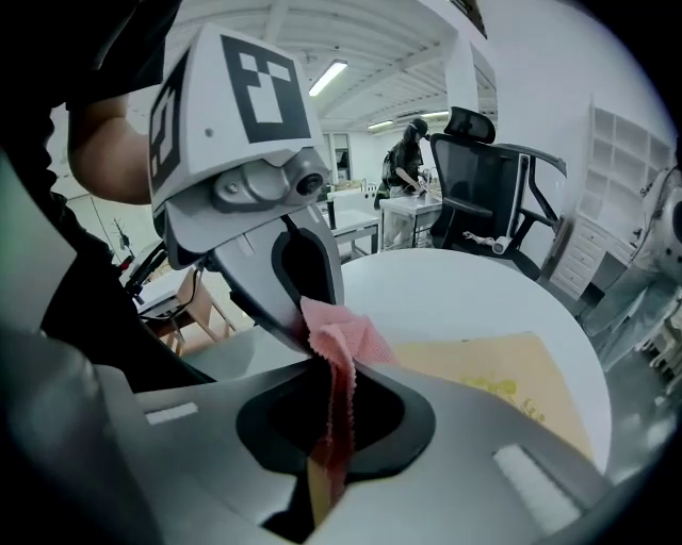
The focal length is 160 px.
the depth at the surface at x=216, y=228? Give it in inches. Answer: It's about 3.2 in away.
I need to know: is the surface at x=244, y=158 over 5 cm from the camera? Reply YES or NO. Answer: YES
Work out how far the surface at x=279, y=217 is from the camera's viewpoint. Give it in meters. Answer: Looks like 0.114 m.
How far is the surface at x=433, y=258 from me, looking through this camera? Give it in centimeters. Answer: About 29.8 cm from the camera.
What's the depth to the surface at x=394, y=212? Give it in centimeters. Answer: About 139.5 cm from the camera.
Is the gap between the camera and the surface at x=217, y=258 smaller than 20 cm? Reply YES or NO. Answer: YES
